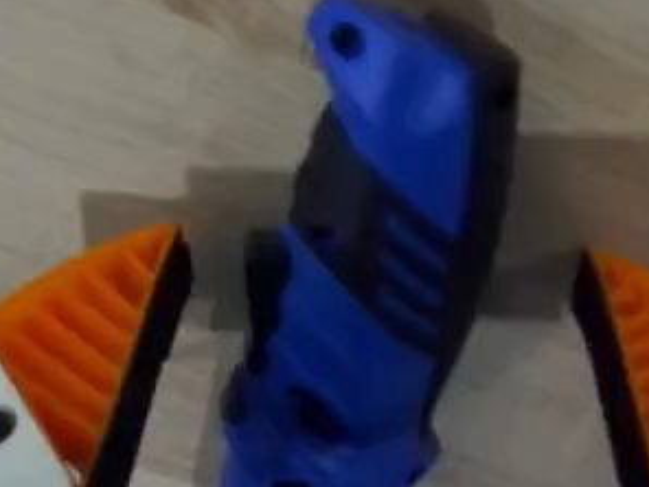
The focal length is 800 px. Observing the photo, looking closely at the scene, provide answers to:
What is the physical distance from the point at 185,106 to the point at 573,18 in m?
0.094

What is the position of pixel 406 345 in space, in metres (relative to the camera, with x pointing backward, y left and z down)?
(-0.176, -0.018, 0.022)

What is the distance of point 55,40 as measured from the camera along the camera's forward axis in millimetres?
192

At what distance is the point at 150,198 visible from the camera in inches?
8.18

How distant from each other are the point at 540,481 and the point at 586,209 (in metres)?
0.087

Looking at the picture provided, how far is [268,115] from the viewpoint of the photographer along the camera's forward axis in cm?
19.6

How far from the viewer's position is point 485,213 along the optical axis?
16.8 cm

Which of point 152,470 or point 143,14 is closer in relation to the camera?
point 143,14

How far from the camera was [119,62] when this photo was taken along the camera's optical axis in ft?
0.634

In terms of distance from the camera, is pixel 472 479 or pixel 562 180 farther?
pixel 472 479

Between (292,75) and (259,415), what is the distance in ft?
0.265

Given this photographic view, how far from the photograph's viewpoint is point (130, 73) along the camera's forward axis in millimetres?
194

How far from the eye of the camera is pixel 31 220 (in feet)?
0.702

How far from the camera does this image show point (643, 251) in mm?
202

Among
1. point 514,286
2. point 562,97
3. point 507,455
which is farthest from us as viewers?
point 507,455

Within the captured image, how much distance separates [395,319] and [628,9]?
87mm

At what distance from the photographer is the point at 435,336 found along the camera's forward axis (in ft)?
0.581

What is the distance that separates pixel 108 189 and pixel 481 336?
0.106m

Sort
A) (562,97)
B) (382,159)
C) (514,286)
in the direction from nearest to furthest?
(382,159) < (562,97) < (514,286)

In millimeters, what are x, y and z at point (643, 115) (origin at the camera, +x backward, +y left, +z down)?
(-187, -76, -31)

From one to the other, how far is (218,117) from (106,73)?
0.093ft

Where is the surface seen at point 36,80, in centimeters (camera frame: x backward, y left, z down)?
(-19.7, 7.0, -4.0)

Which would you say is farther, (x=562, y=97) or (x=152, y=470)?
(x=152, y=470)
